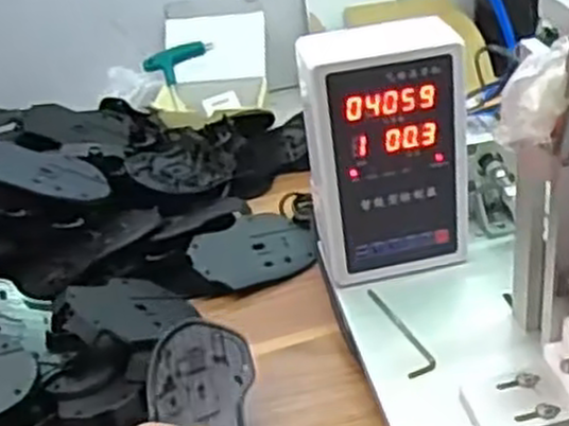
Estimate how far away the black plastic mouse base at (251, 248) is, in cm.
71.3
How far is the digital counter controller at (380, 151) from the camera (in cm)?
61.7
